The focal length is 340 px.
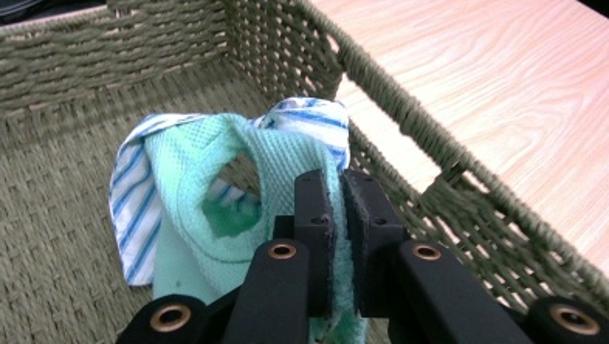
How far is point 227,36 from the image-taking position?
31.0 centimetres

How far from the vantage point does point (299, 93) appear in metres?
0.244

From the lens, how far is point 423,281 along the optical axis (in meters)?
0.063

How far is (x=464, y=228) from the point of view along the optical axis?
0.168 meters

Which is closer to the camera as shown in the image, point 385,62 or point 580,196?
point 580,196

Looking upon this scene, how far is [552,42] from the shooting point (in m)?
0.444

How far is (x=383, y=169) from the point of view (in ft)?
0.662

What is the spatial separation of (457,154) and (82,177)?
0.807ft

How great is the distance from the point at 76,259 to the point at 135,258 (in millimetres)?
47

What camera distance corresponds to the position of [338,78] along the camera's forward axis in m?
0.200

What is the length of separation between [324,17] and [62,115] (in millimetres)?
223

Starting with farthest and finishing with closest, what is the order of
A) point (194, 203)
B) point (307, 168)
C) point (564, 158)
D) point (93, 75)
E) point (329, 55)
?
point (564, 158), point (93, 75), point (329, 55), point (194, 203), point (307, 168)

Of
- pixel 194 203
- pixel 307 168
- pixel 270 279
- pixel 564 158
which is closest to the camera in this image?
pixel 270 279

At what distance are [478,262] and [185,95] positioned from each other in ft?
0.844

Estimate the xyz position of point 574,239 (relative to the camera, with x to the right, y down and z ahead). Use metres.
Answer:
(0.224, 0.056, 0.277)

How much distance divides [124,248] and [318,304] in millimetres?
159

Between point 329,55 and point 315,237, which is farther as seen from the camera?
point 329,55

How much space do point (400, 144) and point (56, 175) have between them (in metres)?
0.274

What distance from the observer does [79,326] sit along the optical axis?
19.1 cm

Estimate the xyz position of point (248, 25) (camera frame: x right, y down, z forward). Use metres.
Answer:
(-0.044, -0.116, 0.267)

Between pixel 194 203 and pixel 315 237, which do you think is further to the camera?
pixel 194 203

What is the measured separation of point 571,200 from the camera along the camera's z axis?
299 millimetres

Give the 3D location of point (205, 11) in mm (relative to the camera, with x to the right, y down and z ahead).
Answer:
(-83, -134, 281)
